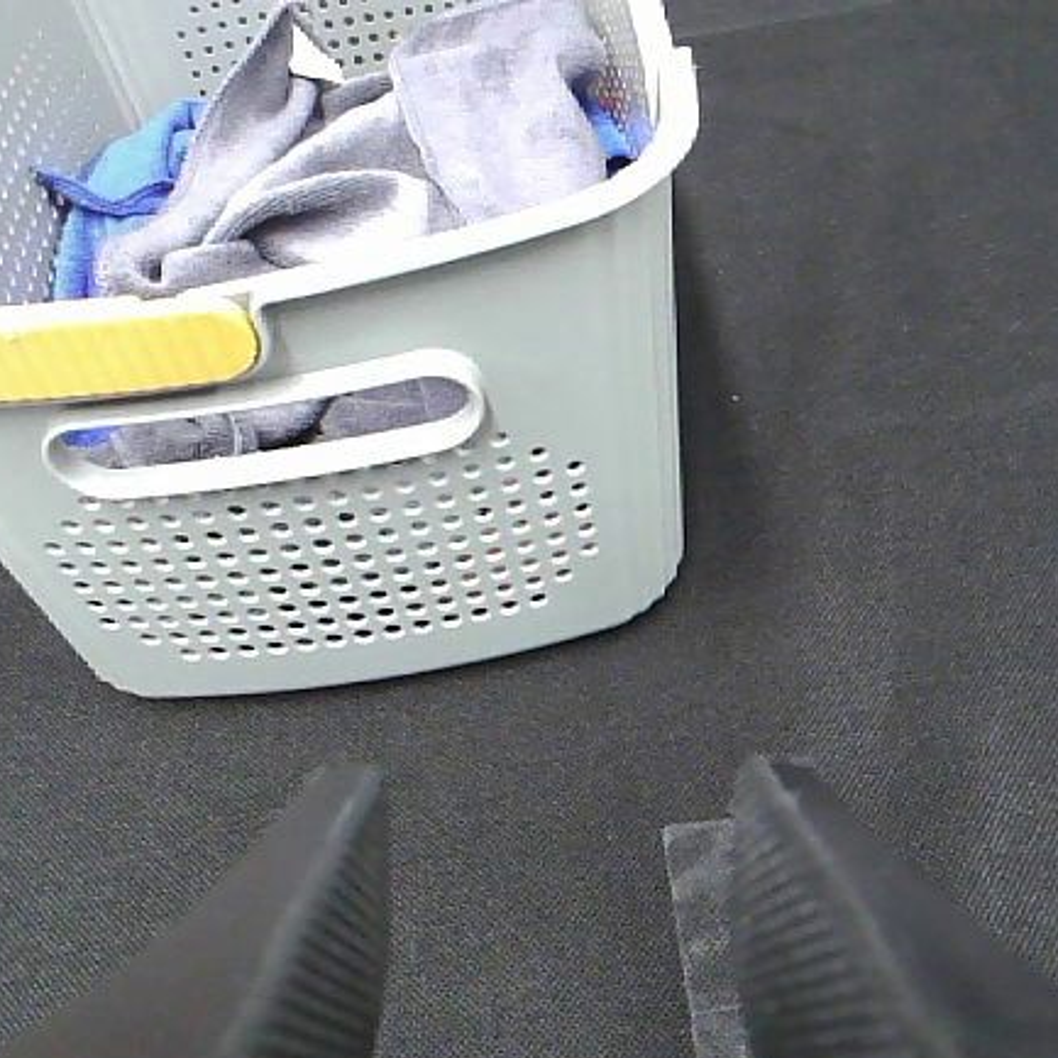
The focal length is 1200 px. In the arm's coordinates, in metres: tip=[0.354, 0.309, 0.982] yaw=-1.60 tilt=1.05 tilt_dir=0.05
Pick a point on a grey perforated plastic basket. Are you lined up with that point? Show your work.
Grey perforated plastic basket: at (507, 526)
Going straight down, the gripper lands: below the image
Error right in the image ≈ -0.036 m
Error up in the image ≈ 0.190 m
Image right, in the arm's axes = (cos(yaw), sin(yaw)) = (cos(-1.60), sin(-1.60)) = (-0.029, -1.000)
Image up, in the arm's axes = (-sin(yaw), cos(yaw)) = (1.000, -0.029)
Move = error right · image right + error up · image up = -0.036 · (-0.029, -1.000) + 0.190 · (1.000, -0.029) = (0.191, 0.030) m
New position = tip + move = (0.354, 0.309) + (0.191, 0.030) = (0.545, 0.339) m
Distance to move = √(0.191² + 0.030²) = 0.193 m
Lined up (within 0.02 m)? 0.193 ≥ 0.02, so no
